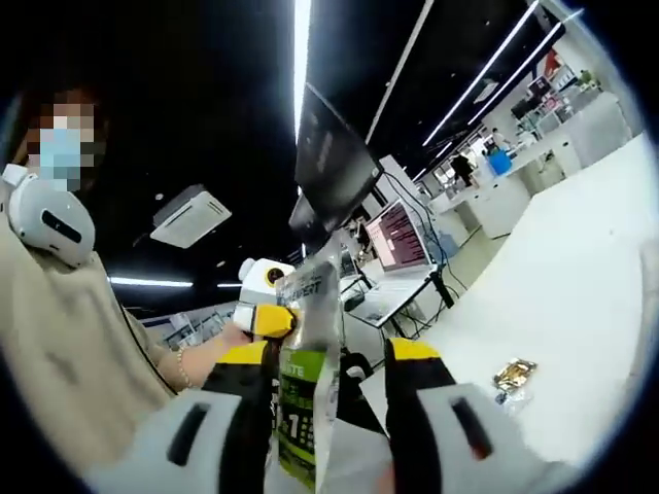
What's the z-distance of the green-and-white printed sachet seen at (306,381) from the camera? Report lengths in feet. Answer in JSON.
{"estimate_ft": 0.3}
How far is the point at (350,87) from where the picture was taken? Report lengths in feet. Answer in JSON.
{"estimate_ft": 7.4}
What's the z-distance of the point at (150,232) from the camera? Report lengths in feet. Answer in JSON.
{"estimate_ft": 6.8}
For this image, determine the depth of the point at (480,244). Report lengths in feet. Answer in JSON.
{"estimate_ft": 8.7}
